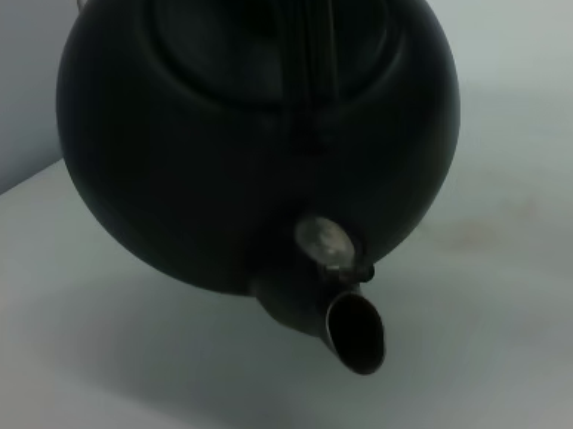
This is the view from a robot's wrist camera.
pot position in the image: 259,122
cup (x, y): not found
